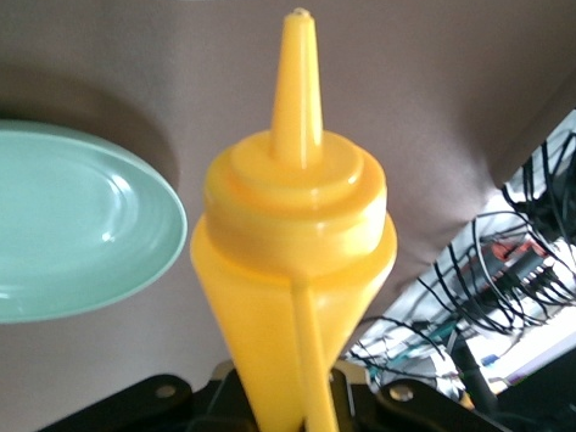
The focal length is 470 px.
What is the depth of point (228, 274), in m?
0.089
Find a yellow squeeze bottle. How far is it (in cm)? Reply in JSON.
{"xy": [295, 239], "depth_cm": 8.4}
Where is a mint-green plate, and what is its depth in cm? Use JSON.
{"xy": [59, 223], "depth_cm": 32.0}
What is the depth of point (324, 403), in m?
0.084
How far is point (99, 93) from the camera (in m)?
0.261
